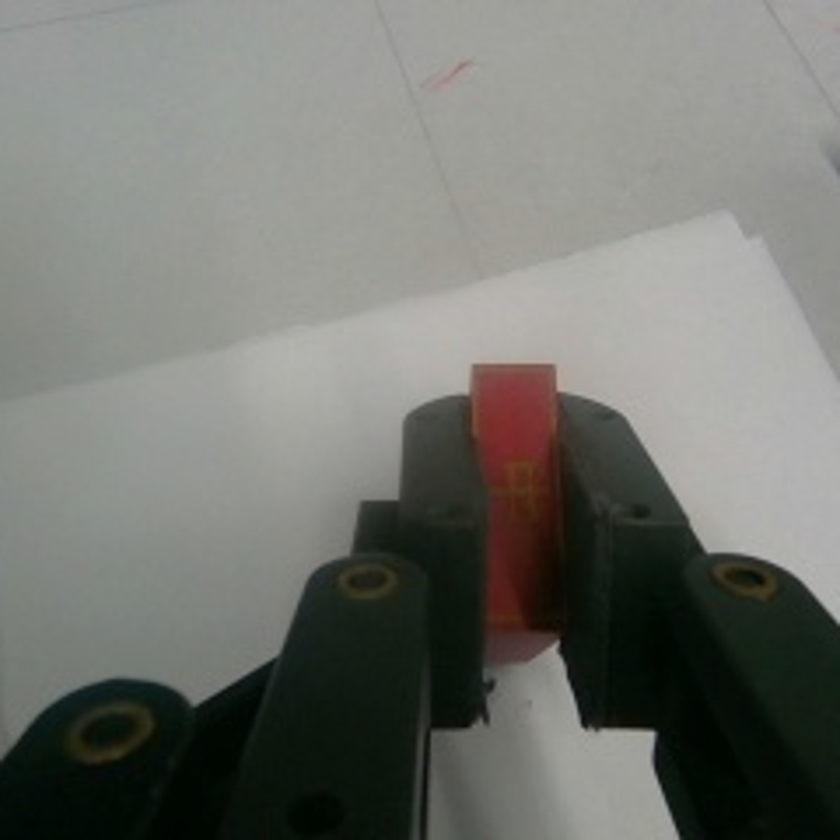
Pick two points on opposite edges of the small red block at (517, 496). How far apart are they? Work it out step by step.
True size ≈ 3.9 cm
Opposite edges: (513, 364), (522, 658)
Apparent size = √((522 - 513)² + (658 - 364)²) = 294 px
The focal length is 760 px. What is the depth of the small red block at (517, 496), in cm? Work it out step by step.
Distance from the camera = focal length × true size / apparent size = 760 × 3.9 / 294 = 10.1 cm
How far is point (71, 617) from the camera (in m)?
0.124
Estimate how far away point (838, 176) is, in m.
0.165
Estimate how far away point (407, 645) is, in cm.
6.3
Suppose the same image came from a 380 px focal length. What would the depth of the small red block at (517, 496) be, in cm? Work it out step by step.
Distance from the camera = focal length × true size / apparent size = 380 × 3.9 / 294 = 5.0 cm
